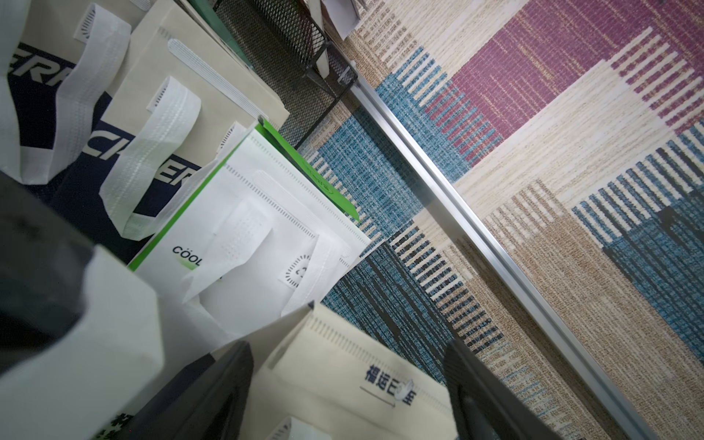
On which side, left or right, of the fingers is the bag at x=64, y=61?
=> It's left for the bag at x=64, y=61.
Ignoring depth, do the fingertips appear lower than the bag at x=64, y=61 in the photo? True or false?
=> True.
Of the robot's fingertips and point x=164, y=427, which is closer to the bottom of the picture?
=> Point x=164, y=427 is closer to the bottom edge than the robot's fingertips.
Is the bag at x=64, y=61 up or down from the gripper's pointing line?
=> It's up in the gripper's frame.
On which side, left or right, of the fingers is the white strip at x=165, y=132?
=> It's left for the white strip at x=165, y=132.
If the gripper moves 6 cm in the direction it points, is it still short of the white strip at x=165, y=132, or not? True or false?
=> True
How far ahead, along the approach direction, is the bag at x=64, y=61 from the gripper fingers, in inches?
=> That'd be 5.5 in.
